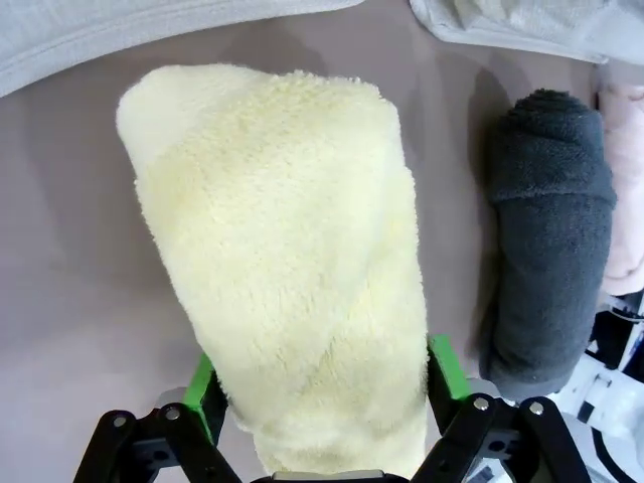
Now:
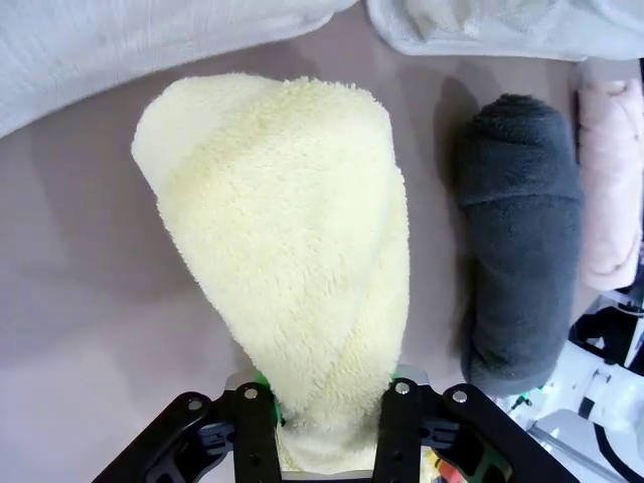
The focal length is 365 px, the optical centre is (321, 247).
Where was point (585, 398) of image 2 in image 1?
[584, 402]
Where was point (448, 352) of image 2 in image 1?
[466, 352]
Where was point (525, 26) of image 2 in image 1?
[574, 21]
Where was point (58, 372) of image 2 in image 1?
[56, 371]
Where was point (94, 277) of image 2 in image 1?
[99, 264]
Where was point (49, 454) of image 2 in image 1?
[44, 458]
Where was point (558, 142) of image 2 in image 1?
[594, 141]
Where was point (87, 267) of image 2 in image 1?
[91, 253]
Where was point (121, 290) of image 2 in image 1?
[130, 280]
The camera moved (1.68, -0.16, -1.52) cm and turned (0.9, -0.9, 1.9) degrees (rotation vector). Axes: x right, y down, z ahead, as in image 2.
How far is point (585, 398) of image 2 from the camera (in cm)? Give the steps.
In image 1: (584, 402)
Lens distortion: too large to triangulate
Depth by eye ≈ 47.0 cm
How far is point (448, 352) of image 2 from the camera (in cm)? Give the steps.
In image 1: (466, 352)
Lens distortion: too large to triangulate
Depth by eye ≈ 26.2 cm
